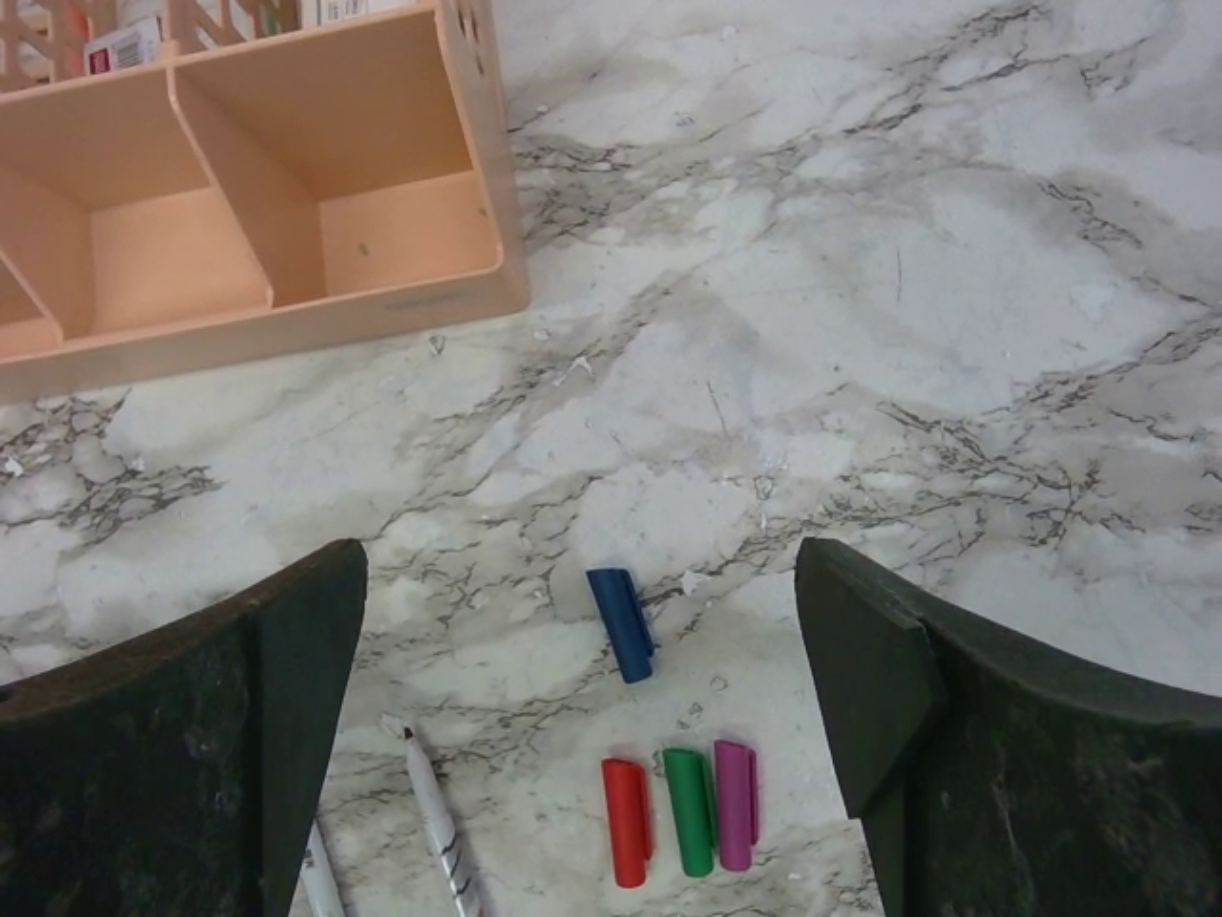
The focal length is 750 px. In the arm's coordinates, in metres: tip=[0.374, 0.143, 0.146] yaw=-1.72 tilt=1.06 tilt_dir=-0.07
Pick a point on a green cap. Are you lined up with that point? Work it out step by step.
Green cap: at (690, 774)
Where the gripper would land if lowered vertically: (639, 572)
Offset right in the picture ≈ 0.017 m
Offset up in the picture ≈ -0.068 m
Picture right, in the arm's axes = (cos(yaw), sin(yaw)) = (cos(-1.72), sin(-1.72)) = (-0.149, -0.989)
Picture up, in the arm's axes = (-sin(yaw), cos(yaw)) = (0.989, -0.149)
Move = offset right · picture right + offset up · picture up = 0.017 · (-0.149, -0.989) + (-0.068) · (0.989, -0.149) = (-0.070, -0.007) m
Goal = tip + move = (0.374, 0.143) + (-0.070, -0.007) = (0.304, 0.136) m
Length of the move = √((-0.070)² + (-0.007)²) = 0.070 m
Lined up (within 0.02 m)? 0.070 ≥ 0.02, so no
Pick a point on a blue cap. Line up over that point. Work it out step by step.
Blue cap: at (613, 587)
Where the gripper would land if lowered vertically: (639, 572)
Offset right in the picture ≈ -0.008 m
Offset up in the picture ≈ -0.005 m
Picture right, in the arm's axes = (cos(yaw), sin(yaw)) = (cos(-1.72), sin(-1.72)) = (-0.149, -0.989)
Picture up, in the arm's axes = (-sin(yaw), cos(yaw)) = (0.989, -0.149)
Move = offset right · picture right + offset up · picture up = -0.008 · (-0.149, -0.989) + (-0.005) · (0.989, -0.149) = (-0.004, 0.009) m
Goal = tip + move = (0.374, 0.143) + (-0.004, 0.009) = (0.370, 0.152) m
Length of the move = √((-0.004)² + 0.009²) = 0.010 m
Lined up before moving (within 0.02 m)? 0.010 < 0.02, so yes
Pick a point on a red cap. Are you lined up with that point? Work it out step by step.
Red cap: at (625, 784)
Where the gripper would land if lowered vertically: (639, 572)
Offset right in the picture ≈ -0.005 m
Offset up in the picture ≈ -0.073 m
Picture right, in the arm's axes = (cos(yaw), sin(yaw)) = (cos(-1.72), sin(-1.72)) = (-0.149, -0.989)
Picture up, in the arm's axes = (-sin(yaw), cos(yaw)) = (0.989, -0.149)
Move = offset right · picture right + offset up · picture up = -0.005 · (-0.149, -0.989) + (-0.073) · (0.989, -0.149) = (-0.071, 0.016) m
Goal = tip + move = (0.374, 0.143) + (-0.071, 0.016) = (0.303, 0.159) m
Length of the move = √((-0.071)² + 0.016²) = 0.073 m
Lined up (within 0.02 m)? 0.073 ≥ 0.02, so no
